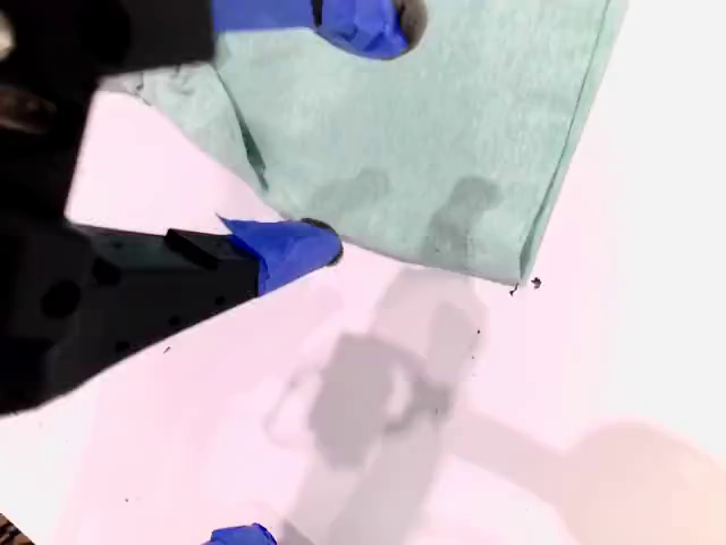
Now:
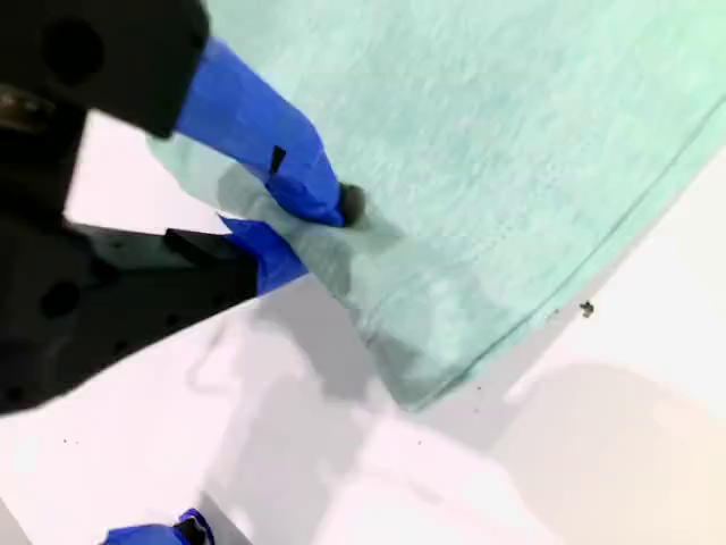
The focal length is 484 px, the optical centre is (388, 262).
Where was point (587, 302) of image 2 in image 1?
[535, 278]
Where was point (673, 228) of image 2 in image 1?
[576, 206]
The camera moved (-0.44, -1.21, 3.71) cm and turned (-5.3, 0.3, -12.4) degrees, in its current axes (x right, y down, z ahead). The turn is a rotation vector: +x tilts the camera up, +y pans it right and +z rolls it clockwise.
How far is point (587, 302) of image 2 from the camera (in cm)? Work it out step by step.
In image 1: (535, 278)
Lens distortion: small
Without the rotation = (535, 278) rotated by (5.3, -0.3, 12.4) degrees = (530, 264)
Disparity in x = 530 − 587 = -57 px
Pixels from centre = 530 − 388 = 142 px
Depth = (focal length × move right − pixels from centre × move ahead) / disparity = (484 × (-0.44) − 142 × 3.71) / (-57) = (-212.96 − 526.82) / (-57) = -739.78 / (-57) = 13.0 cm
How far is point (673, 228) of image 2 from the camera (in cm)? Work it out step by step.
In image 1: (576, 206)
Lens distortion: too large to triangulate
Depth by eye ≈ 12.1 cm
